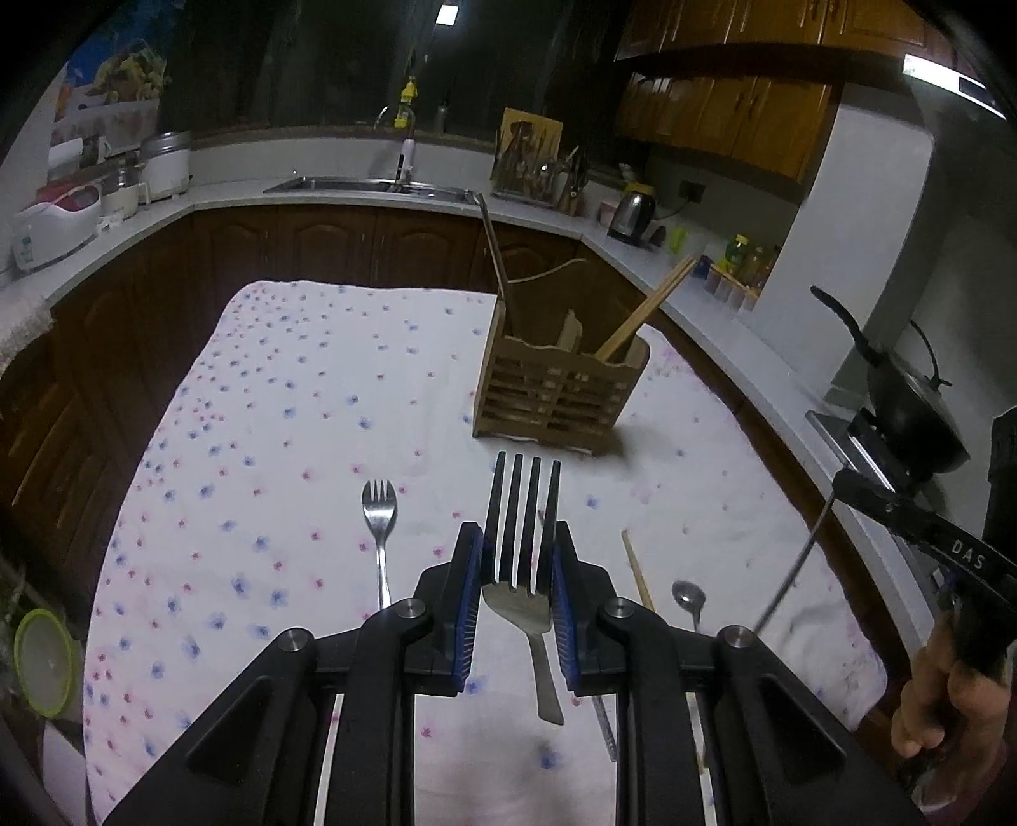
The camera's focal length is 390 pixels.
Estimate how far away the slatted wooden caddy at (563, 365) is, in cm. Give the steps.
True span ≈ 19.4 cm
Edges: (547, 444), (586, 260)
Span in the image = √((586 - 547)² + (444 - 260)²) = 188 px
Distance = focal length · true span / span in the image = 390 · 19.4 / 188 = 40.2 cm
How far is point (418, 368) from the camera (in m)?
0.466
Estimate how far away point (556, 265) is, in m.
1.367
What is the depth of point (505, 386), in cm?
36.7
